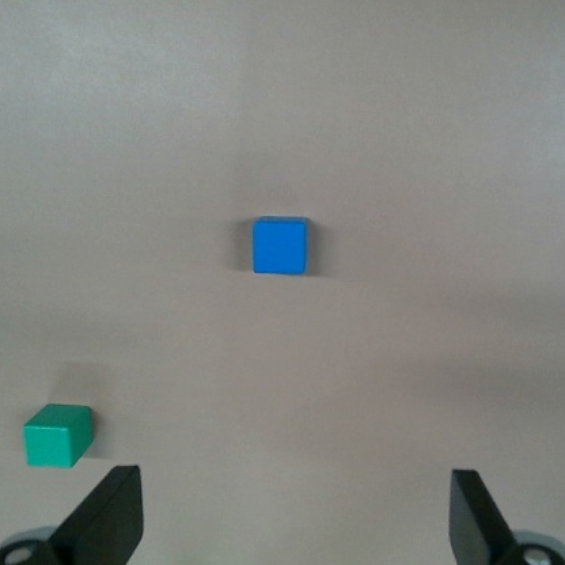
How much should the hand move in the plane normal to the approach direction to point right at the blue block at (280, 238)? left by 0.038 metres / up by 0.071 metres
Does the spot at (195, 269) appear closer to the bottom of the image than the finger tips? no
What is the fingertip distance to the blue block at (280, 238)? 0.352 metres
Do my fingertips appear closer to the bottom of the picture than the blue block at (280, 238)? yes
